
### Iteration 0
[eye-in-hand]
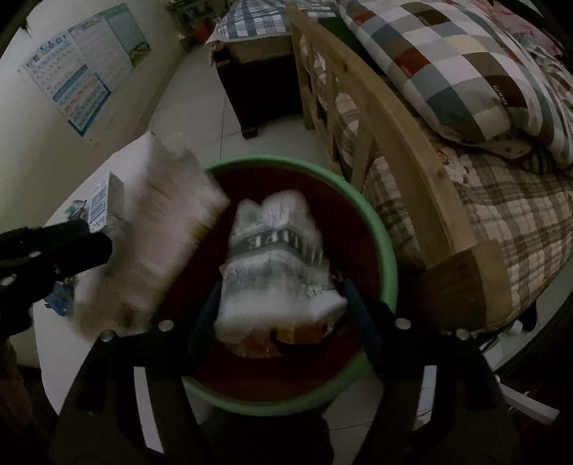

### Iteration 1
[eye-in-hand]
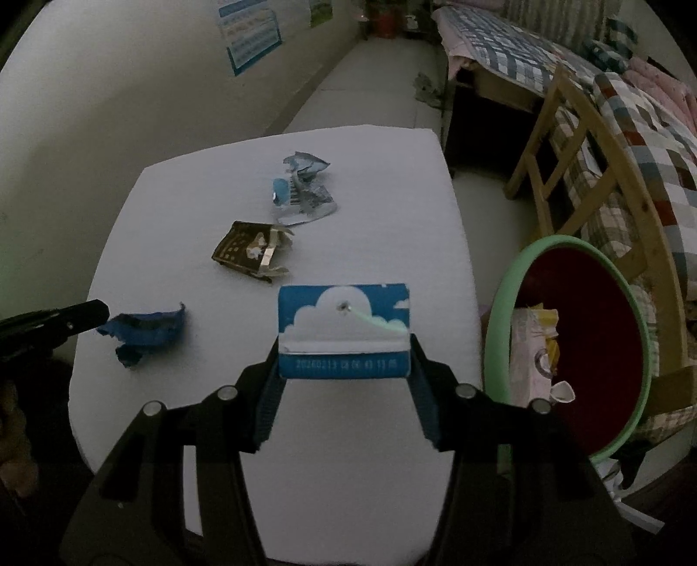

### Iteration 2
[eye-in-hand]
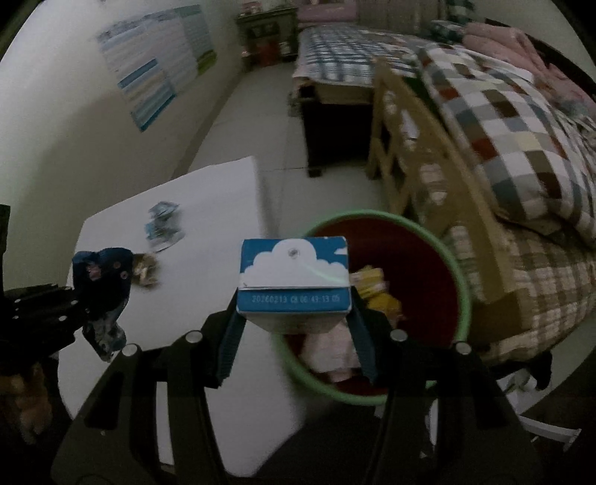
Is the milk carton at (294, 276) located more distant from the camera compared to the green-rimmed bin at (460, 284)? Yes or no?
No.
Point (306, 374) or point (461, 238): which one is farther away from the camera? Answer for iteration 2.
Point (461, 238).
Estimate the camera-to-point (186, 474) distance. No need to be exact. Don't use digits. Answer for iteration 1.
Seventeen centimetres.
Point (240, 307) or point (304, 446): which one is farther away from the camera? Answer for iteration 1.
Point (240, 307).
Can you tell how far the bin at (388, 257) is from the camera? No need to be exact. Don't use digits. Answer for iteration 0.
Fifteen centimetres.
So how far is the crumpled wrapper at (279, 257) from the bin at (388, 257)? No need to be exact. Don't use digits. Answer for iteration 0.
Nine centimetres.
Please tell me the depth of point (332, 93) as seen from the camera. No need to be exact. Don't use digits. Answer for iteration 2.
Seventy centimetres.
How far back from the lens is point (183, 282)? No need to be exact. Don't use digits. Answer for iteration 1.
Twenty-seven centimetres.
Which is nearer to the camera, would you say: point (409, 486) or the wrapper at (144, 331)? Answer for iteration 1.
Point (409, 486).
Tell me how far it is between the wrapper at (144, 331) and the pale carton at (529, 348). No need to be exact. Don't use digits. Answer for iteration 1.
Forty-one centimetres.
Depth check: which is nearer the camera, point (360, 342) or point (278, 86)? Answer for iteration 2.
Point (360, 342).
